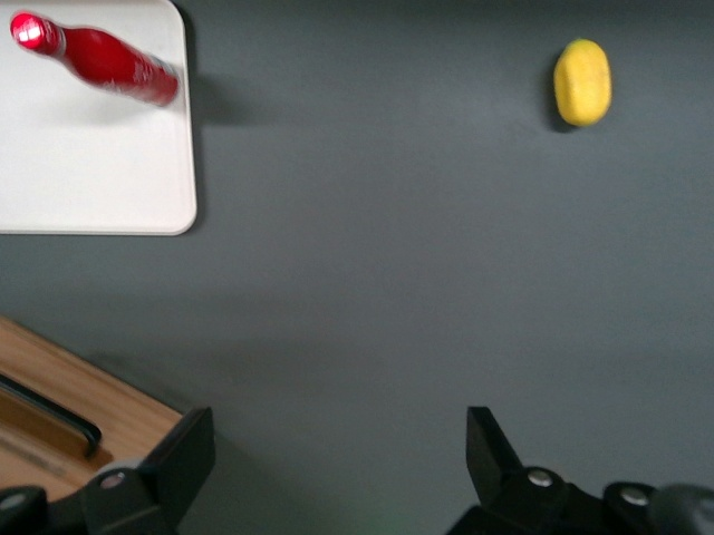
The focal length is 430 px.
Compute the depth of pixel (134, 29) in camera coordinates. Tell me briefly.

Pixel (134, 29) sits about 480 millimeters away.

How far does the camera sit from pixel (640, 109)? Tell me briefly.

483 millimeters.

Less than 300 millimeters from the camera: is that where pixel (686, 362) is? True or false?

false

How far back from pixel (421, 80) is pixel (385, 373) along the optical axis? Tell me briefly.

About 75 millimeters.

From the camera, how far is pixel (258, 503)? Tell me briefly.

I'd say 605 millimeters.

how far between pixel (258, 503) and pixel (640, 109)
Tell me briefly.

Estimated: 702 millimeters.

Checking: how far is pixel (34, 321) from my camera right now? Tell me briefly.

556 millimeters, roughly.

